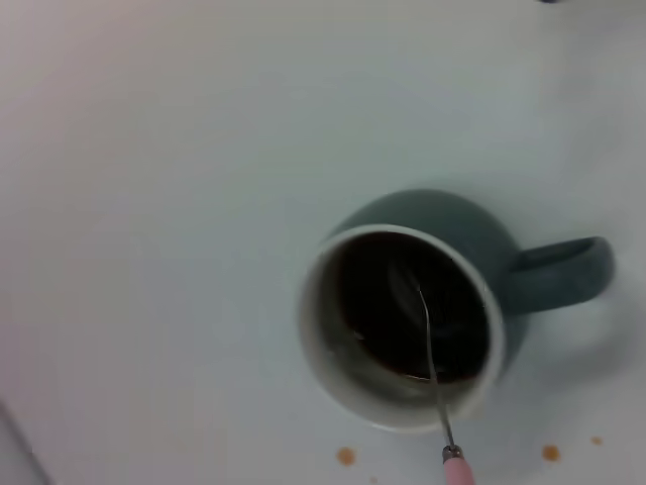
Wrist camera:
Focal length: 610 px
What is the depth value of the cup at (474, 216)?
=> 28.3 cm
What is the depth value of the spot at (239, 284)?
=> 34.0 cm
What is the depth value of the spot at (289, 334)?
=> 33.5 cm
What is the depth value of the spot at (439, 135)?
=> 28.7 cm
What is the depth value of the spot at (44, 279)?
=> 39.0 cm
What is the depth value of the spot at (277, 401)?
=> 34.5 cm
